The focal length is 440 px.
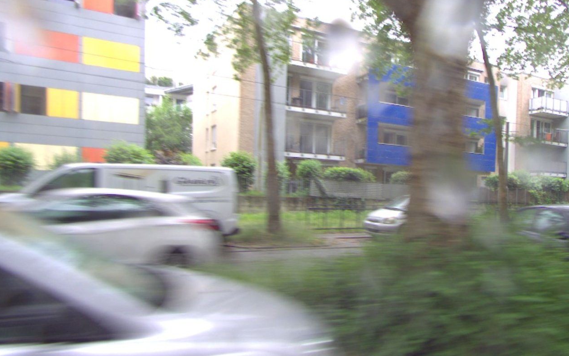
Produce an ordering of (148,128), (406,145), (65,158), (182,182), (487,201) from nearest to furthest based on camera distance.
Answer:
(182,182)
(65,158)
(487,201)
(406,145)
(148,128)

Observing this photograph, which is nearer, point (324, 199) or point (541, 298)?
point (541, 298)

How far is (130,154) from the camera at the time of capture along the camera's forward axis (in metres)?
22.7

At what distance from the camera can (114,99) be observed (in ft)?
83.2

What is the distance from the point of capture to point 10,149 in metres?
23.4

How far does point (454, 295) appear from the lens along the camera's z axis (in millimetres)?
3988

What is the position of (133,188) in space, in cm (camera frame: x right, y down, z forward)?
(-326, 23, 1013)

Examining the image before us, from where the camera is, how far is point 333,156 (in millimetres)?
31052

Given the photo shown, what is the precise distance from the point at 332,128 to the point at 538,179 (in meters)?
17.8

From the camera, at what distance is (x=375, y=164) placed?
100ft

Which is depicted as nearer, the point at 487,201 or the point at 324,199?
the point at 324,199

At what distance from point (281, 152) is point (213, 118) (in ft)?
26.2

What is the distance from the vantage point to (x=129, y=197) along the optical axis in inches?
396

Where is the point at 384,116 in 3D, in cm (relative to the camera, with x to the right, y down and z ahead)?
(707, -418, 3096)

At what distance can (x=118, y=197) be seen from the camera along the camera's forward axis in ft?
32.7

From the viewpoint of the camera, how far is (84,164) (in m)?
24.7

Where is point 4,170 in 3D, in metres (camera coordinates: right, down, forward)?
(-12.04, -0.27, 20.85)

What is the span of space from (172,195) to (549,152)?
137 feet

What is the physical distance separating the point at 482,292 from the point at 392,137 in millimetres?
30674

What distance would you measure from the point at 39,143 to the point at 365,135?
1892 cm

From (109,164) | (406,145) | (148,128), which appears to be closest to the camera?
(109,164)

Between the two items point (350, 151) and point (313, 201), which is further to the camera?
point (350, 151)

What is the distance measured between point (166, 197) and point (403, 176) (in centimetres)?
2090
